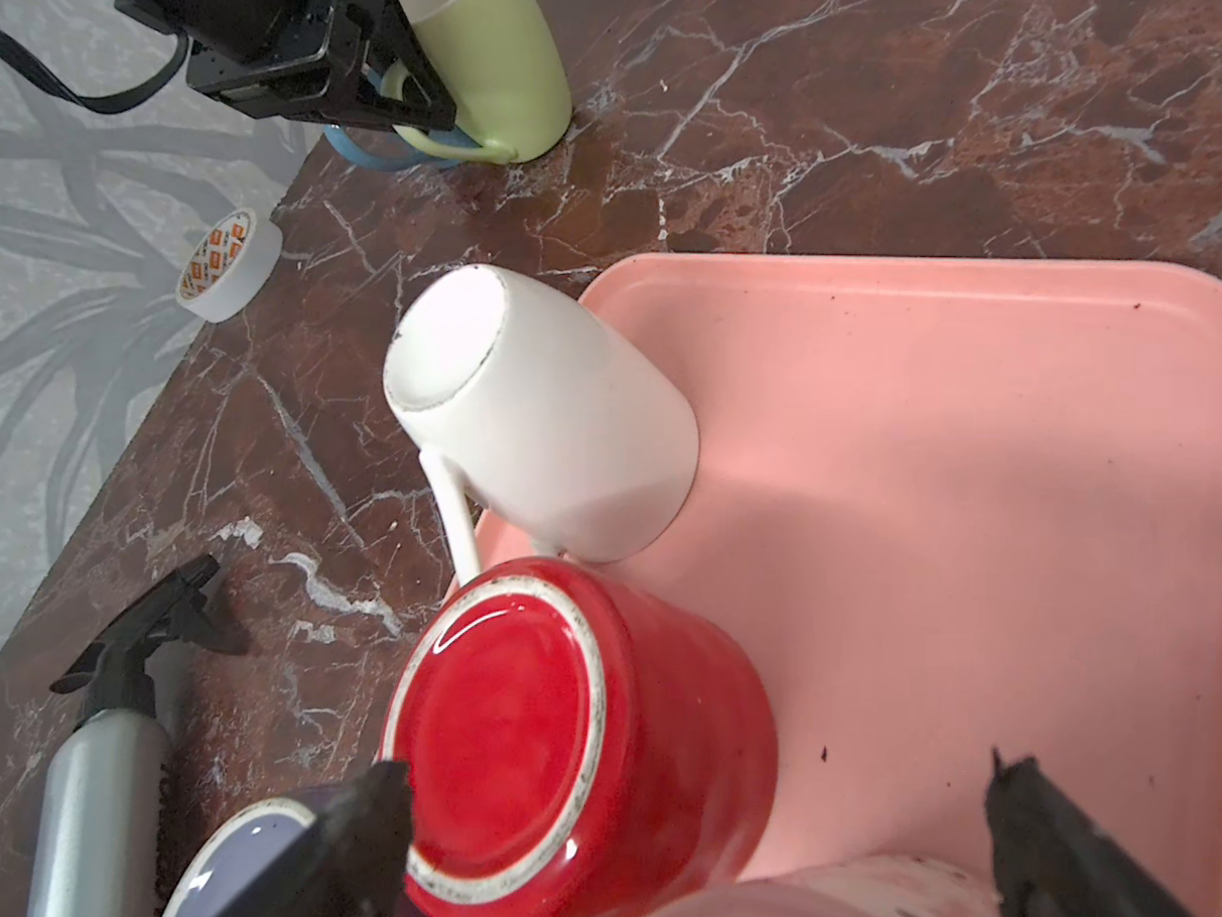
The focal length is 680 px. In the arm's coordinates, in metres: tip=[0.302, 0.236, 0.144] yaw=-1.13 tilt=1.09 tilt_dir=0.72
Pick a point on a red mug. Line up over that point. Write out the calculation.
Red mug: pixel (578, 716)
Going straight down, the gripper lands at: (900, 826)
Gap right in the image ≈ -0.053 m
Gap up in the image ≈ 0.019 m
Image right, in the arm's axes = (cos(yaw), sin(yaw)) = (cos(-1.13), sin(-1.13)) = (0.427, -0.904)
Image up, in the arm's axes = (-sin(yaw), cos(yaw)) = (0.904, 0.427)
Move = gap right × image right + gap up × image up = -0.053 × (0.427, -0.904) + 0.019 × (0.904, 0.427) = (-0.005, 0.056) m
Goal = tip + move = (0.302, 0.236) + (-0.005, 0.056) = (0.297, 0.292) m
Length of the move = √((-0.005)² + 0.056²) = 0.056 m
Lined up to begin with (within 0.02 m)? 0.056 ≥ 0.02, so no
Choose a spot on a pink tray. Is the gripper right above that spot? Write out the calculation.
Pink tray: pixel (968, 536)
Going straight down, the gripper lands at: (900, 826)
Gap right in the image ≈ 0.034 m
Gap up in the image ≈ 0.075 m
Image right, in the arm's axes = (cos(yaw), sin(yaw)) = (cos(-1.13), sin(-1.13)) = (0.427, -0.904)
Image up, in the arm's axes = (-sin(yaw), cos(yaw)) = (0.904, 0.427)
Move = gap right × image right + gap up × image up = 0.034 × (0.427, -0.904) + 0.075 × (0.904, 0.427) = (0.082, 0.001) m
Goal = tip + move = (0.302, 0.236) + (0.082, 0.001) = (0.384, 0.237) m
Length of the move = √(0.082² + 0.001²) = 0.082 m
Lined up (within 0.02 m)? 0.082 ≥ 0.02, so no
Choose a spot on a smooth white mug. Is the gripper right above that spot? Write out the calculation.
Smooth white mug: pixel (545, 422)
Going straight down, the gripper lands at: (900, 826)
Gap right in the image ≈ -0.077 m
Gap up in the image ≈ 0.104 m
Image right, in the arm's axes = (cos(yaw), sin(yaw)) = (cos(-1.13), sin(-1.13)) = (0.427, -0.904)
Image up, in the arm's axes = (-sin(yaw), cos(yaw)) = (0.904, 0.427)
Move = gap right × image right + gap up × image up = -0.077 × (0.427, -0.904) + 0.104 × (0.904, 0.427) = (0.061, 0.114) m
Goal = tip + move = (0.302, 0.236) + (0.061, 0.114) = (0.363, 0.350) m
Length of the move = √(0.061² + 0.114²) = 0.129 m
Lined up (within 0.02 m)? 0.129 ≥ 0.02, so no
